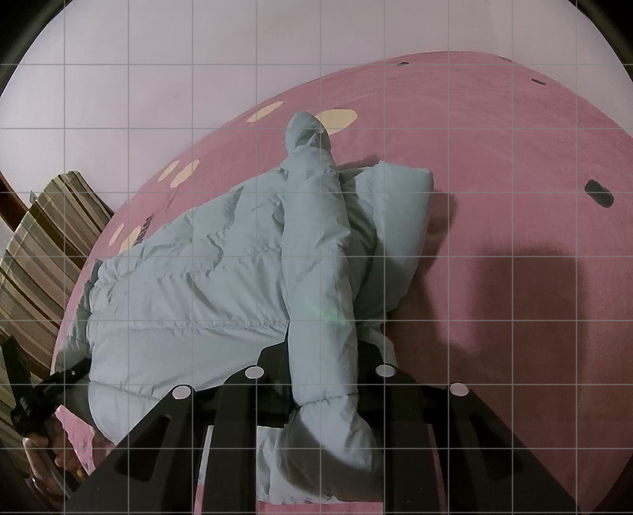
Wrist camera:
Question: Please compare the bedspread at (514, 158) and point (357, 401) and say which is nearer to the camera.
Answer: point (357, 401)

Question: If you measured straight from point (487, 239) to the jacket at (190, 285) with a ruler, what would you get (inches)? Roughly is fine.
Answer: 9 inches

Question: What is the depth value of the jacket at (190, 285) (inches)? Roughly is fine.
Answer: 7 inches

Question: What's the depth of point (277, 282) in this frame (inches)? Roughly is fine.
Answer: 6 inches

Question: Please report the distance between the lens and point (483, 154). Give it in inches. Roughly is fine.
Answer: 7 inches

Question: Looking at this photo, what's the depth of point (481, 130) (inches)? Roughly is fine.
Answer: 8 inches

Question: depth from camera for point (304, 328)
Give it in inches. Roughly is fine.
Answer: 3 inches

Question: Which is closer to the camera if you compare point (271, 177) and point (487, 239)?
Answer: point (487, 239)

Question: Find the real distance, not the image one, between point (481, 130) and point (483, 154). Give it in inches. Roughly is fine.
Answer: 2 inches

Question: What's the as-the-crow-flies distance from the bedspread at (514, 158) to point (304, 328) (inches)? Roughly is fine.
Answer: 9 inches

